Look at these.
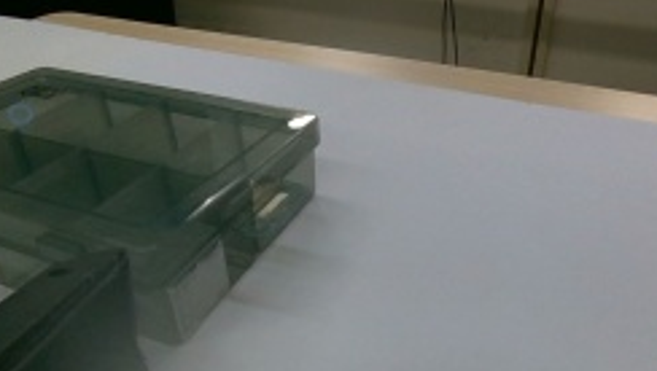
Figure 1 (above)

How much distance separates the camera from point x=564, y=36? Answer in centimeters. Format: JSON {"result_cm": 148.7}
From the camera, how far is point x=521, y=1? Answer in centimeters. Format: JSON {"result_cm": 148.1}
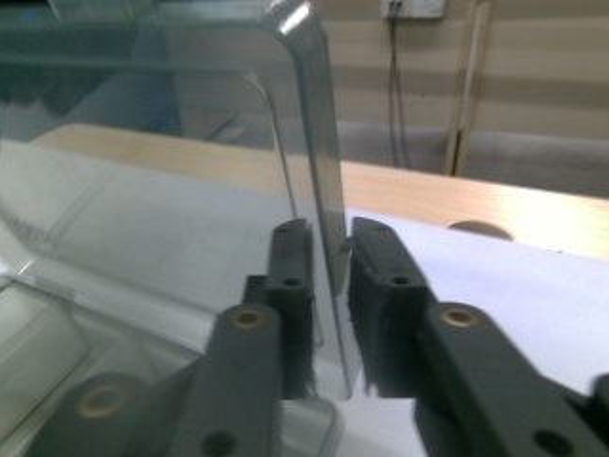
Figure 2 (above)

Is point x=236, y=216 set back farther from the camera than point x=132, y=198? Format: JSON {"result": false}
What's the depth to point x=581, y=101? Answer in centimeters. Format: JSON {"result_cm": 123.3}
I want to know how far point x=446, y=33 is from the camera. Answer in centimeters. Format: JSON {"result_cm": 123.2}
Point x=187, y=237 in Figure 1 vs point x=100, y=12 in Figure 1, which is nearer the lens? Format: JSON {"result": "point x=187, y=237 in Figure 1"}
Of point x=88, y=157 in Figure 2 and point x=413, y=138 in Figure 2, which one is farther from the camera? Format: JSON {"result": "point x=413, y=138 in Figure 2"}
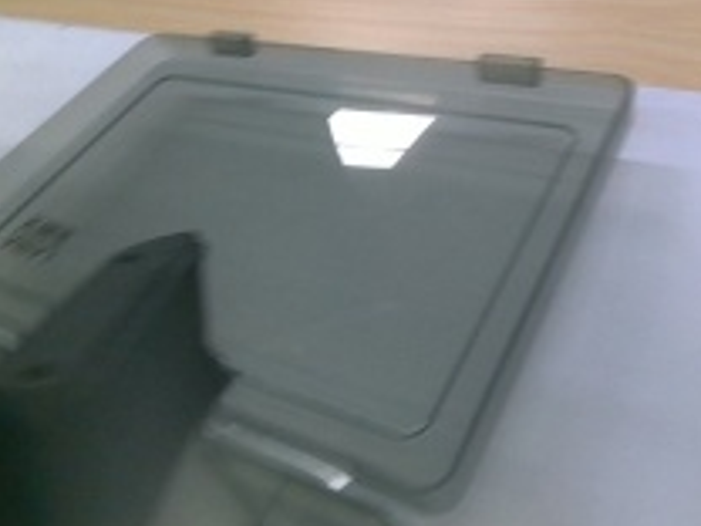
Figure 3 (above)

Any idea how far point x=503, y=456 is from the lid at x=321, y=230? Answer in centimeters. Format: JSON {"result_cm": 9.8}
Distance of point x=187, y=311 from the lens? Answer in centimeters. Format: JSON {"result_cm": 8.9}
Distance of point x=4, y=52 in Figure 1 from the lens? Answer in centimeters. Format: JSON {"result_cm": 54.9}
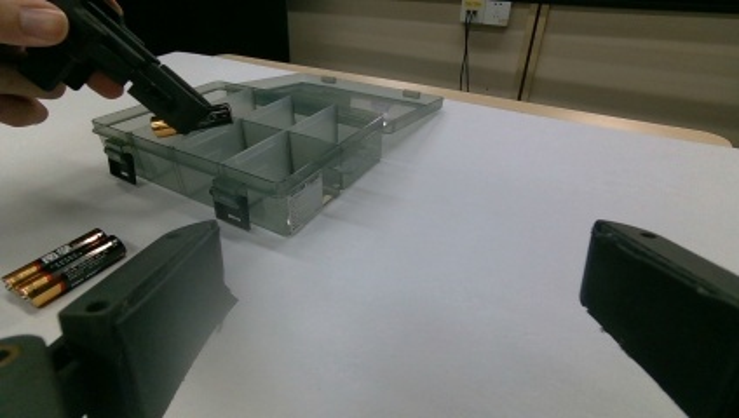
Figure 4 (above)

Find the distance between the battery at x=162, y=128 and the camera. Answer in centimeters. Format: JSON {"result_cm": 24.1}
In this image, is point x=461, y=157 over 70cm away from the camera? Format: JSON {"result": false}
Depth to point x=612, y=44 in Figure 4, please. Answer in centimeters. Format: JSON {"result_cm": 129.0}
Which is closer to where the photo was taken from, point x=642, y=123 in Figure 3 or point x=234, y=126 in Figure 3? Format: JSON {"result": "point x=642, y=123 in Figure 3"}
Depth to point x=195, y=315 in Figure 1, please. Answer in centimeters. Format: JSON {"result_cm": 23.7}
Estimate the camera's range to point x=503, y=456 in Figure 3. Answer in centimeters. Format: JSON {"result_cm": 17.1}
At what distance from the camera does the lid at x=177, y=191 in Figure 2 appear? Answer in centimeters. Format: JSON {"result_cm": 14.5}
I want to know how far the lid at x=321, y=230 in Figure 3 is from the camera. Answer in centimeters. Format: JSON {"result_cm": 23.8}
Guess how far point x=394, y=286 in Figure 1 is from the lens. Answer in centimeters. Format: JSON {"result_cm": 25.7}
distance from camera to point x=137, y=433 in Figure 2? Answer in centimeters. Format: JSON {"result_cm": 5.2}
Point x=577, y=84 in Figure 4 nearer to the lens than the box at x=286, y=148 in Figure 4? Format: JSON {"result": false}
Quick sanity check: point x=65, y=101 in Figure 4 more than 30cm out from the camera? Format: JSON {"result": true}
